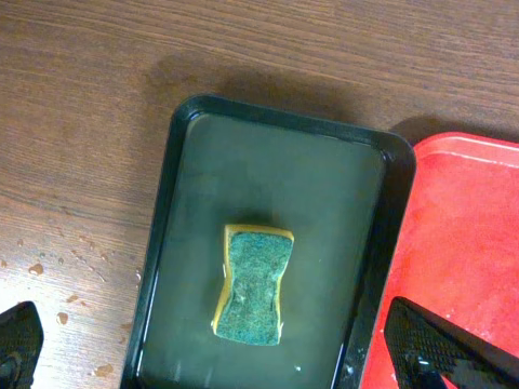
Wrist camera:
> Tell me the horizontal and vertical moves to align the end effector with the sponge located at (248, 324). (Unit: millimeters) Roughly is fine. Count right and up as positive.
(26, -150)
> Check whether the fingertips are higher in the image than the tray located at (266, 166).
No.
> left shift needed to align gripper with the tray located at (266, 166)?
No.
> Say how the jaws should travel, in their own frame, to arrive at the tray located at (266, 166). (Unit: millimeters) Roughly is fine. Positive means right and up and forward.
(43, -40, 214)
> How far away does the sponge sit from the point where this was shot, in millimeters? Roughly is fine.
288
